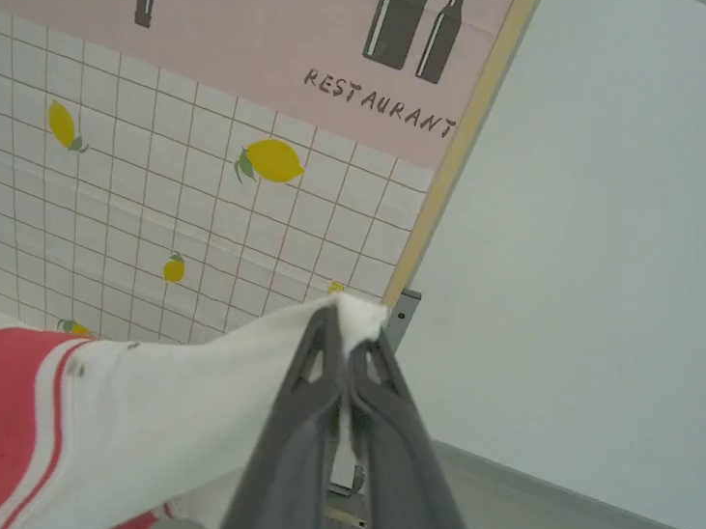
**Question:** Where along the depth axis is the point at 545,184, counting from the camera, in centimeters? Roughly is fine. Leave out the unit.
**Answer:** 72

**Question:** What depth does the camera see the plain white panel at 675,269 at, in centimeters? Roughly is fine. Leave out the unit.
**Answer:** 74

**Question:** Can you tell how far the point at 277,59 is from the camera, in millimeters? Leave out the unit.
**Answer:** 527

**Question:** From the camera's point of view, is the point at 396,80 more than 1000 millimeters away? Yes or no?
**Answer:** no

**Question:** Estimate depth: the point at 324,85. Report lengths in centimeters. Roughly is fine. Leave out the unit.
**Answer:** 53

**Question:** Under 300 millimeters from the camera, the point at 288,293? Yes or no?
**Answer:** no

